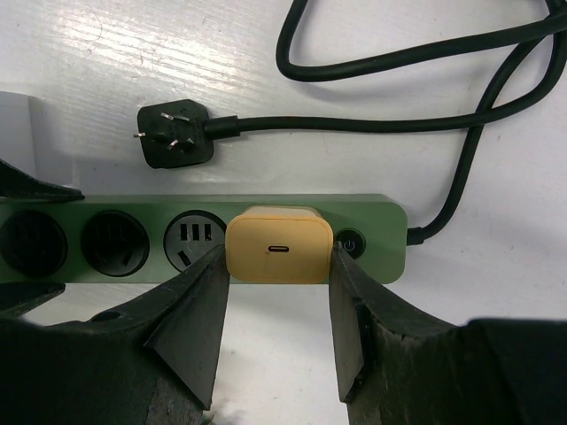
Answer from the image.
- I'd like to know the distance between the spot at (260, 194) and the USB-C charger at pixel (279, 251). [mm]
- 74 mm.
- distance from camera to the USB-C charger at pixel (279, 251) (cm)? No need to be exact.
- 14 cm.
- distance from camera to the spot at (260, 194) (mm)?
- 208 mm.
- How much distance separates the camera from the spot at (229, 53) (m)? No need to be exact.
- 0.19 m.
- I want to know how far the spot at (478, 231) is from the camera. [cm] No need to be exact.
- 21 cm.
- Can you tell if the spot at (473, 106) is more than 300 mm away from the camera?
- No.
